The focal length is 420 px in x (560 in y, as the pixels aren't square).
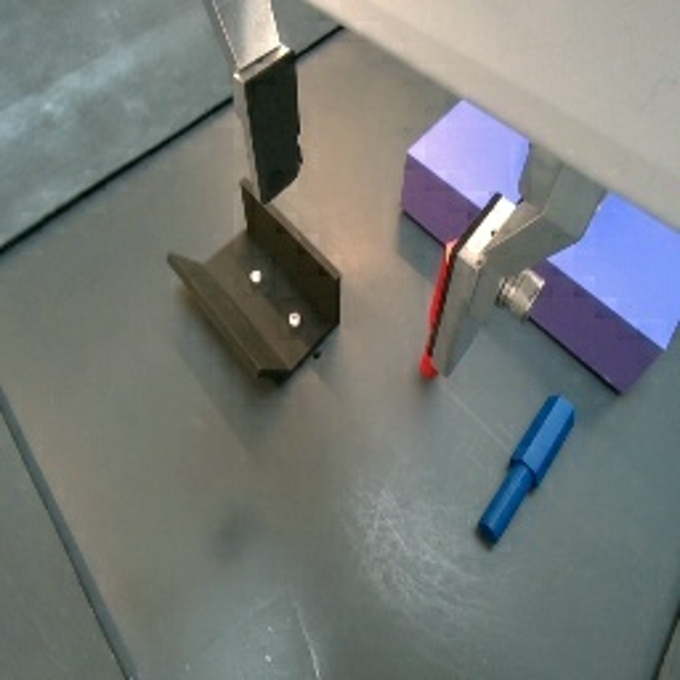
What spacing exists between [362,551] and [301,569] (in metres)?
0.042

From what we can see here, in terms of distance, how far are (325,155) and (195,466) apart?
285 mm

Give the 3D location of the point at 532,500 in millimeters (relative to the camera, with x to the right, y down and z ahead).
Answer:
(143, 86, 294)

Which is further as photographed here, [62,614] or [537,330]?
[537,330]

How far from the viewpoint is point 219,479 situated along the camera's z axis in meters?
0.298

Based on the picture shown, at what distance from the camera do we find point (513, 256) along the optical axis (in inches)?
3.93

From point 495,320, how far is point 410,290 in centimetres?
7.6

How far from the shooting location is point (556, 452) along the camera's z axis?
296mm

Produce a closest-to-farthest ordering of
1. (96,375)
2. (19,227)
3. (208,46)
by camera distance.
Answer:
(96,375) → (19,227) → (208,46)

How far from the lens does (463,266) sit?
10.8cm

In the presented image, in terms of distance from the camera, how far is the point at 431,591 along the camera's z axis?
0.267m

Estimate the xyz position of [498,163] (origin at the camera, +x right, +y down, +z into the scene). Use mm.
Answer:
(148, -118, 369)

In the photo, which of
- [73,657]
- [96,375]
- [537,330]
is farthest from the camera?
[537,330]

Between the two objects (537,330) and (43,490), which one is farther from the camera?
(537,330)

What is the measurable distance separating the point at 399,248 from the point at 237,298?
0.156 metres

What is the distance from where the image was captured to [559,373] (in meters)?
0.339

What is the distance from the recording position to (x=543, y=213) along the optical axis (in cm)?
9.0

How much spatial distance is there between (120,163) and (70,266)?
0.342 ft

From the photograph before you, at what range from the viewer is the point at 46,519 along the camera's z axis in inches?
10.87

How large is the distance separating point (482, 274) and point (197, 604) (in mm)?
244

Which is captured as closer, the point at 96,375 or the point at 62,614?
the point at 62,614

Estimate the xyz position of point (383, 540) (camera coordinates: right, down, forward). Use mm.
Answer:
(35, 102, 281)

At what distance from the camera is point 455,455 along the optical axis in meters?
0.308
